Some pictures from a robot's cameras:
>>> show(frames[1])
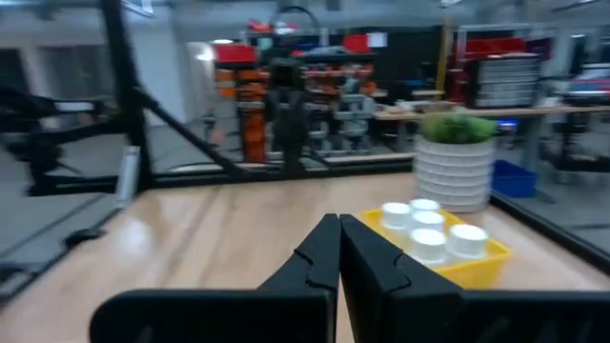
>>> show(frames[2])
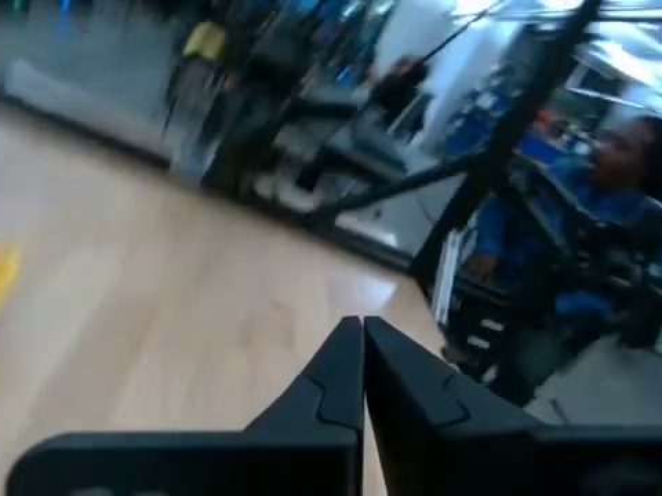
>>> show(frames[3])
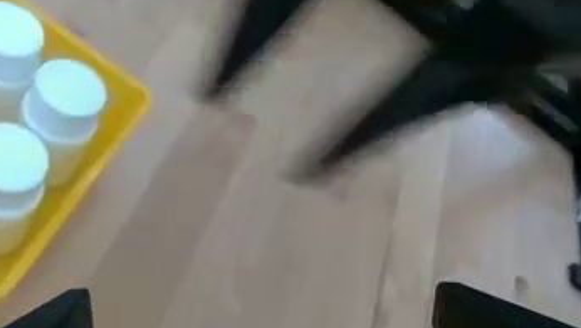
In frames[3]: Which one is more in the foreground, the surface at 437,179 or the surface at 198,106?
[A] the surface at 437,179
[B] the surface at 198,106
[B] the surface at 198,106
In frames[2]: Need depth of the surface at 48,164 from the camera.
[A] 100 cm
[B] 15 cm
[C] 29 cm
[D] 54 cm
[D] 54 cm
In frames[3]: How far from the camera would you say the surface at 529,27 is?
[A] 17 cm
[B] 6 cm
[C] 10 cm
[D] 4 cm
[A] 17 cm
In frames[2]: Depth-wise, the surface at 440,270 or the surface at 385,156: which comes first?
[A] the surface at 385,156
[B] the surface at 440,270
[B] the surface at 440,270
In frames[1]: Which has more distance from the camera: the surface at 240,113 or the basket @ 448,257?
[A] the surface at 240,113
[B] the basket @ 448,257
[A] the surface at 240,113
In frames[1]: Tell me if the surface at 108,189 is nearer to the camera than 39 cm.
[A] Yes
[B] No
[B] No
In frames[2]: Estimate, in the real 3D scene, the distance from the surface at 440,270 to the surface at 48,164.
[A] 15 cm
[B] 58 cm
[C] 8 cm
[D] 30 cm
[B] 58 cm
